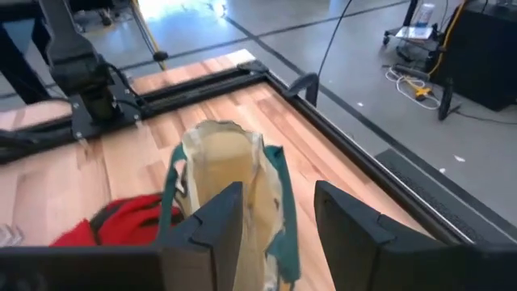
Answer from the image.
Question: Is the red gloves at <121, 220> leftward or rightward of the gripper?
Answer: Left

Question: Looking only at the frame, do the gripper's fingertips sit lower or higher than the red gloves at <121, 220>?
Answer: Higher

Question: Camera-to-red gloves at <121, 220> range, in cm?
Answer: 33.0 cm

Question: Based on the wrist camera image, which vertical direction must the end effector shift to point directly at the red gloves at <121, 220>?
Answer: Down

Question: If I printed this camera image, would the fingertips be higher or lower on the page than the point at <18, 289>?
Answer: Higher

